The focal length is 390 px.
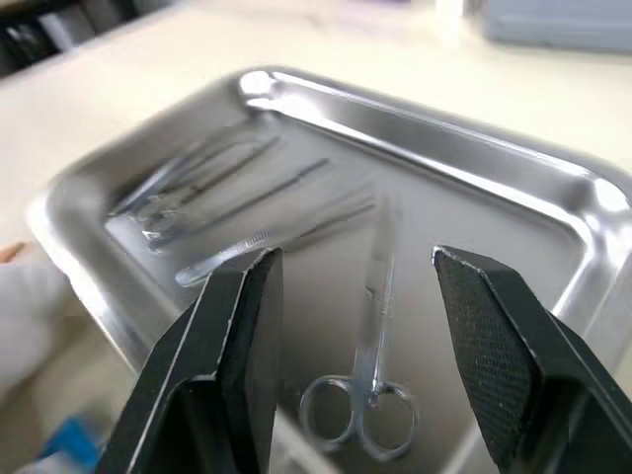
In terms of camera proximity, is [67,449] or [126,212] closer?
[67,449]

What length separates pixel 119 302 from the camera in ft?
0.609

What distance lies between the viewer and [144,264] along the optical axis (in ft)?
0.746

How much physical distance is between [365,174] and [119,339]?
0.174 m

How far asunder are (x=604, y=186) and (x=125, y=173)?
27.8 centimetres

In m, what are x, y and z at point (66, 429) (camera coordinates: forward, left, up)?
(0.158, 0.105, -0.082)

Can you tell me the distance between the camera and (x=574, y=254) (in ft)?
0.631

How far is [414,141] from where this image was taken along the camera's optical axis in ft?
0.828

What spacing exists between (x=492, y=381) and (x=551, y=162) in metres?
0.173

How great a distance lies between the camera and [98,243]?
0.232 metres

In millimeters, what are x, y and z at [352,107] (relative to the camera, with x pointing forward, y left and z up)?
(279, -23, 89)

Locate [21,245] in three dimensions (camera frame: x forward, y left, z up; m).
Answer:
(0.275, 0.215, -0.011)

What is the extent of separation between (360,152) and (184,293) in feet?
0.504

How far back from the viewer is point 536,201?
0.208 meters

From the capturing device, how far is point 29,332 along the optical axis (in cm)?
17.2

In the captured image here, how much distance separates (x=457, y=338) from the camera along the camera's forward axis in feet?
0.289

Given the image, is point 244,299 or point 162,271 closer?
point 244,299

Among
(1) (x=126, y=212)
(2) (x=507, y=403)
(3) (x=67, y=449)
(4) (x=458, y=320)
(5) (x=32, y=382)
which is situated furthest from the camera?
(1) (x=126, y=212)

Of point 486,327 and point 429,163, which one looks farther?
point 429,163

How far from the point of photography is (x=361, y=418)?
0.142 meters

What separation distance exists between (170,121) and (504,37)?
1.061 feet

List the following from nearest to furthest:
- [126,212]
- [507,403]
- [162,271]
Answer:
[507,403]
[162,271]
[126,212]

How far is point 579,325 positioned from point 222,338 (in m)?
0.164
